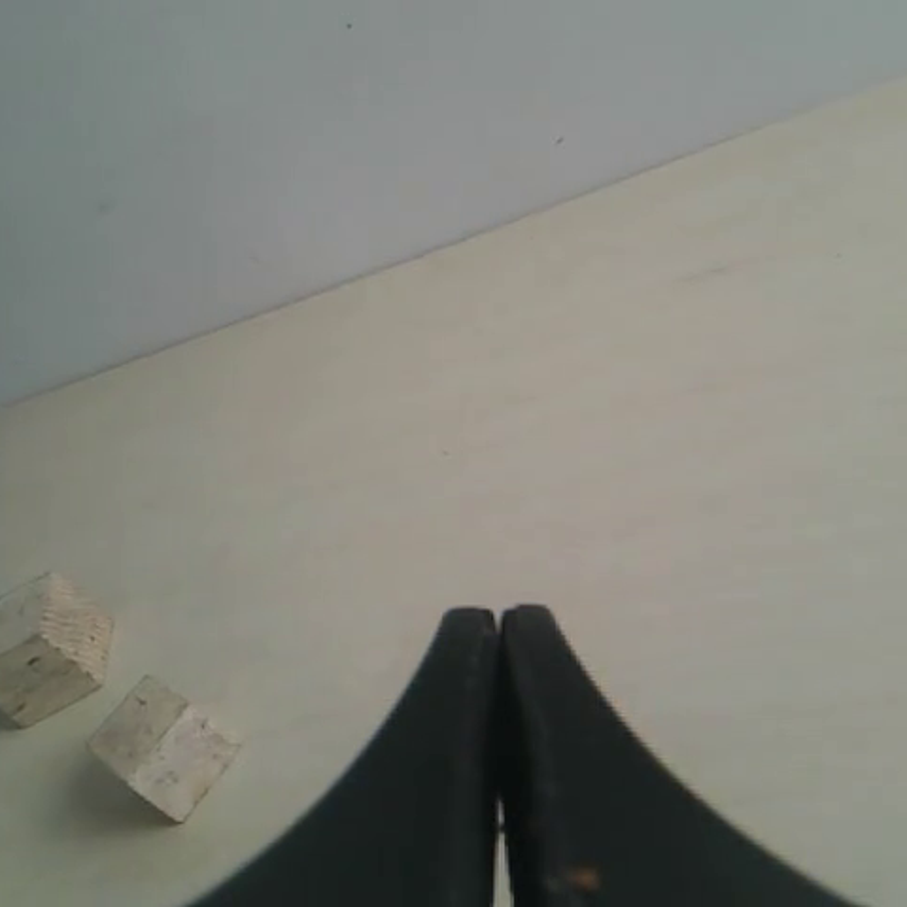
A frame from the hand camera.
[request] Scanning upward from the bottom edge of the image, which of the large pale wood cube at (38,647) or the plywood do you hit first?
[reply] The large pale wood cube.
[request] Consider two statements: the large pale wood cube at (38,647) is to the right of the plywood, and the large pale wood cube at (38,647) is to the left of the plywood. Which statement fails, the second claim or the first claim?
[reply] The first claim.
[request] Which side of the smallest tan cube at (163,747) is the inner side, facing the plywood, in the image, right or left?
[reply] Right.
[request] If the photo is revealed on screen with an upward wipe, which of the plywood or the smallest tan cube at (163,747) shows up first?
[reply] The smallest tan cube.
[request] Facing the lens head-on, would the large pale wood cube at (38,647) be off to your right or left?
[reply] Right.
